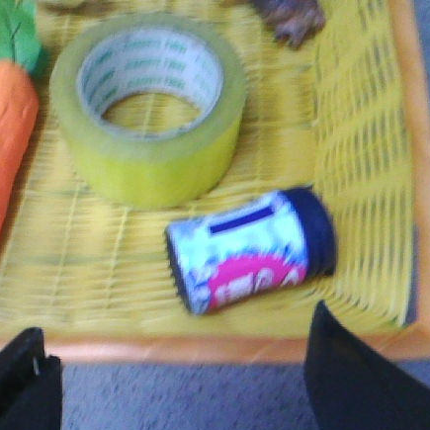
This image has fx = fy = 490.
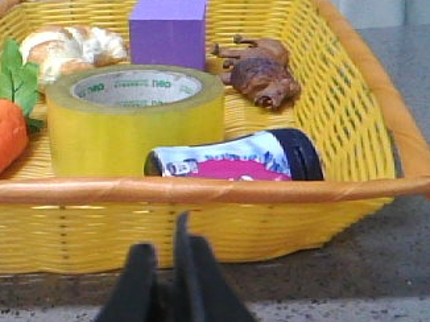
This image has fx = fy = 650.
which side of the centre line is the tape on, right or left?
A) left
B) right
A

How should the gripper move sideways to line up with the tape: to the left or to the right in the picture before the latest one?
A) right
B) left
B

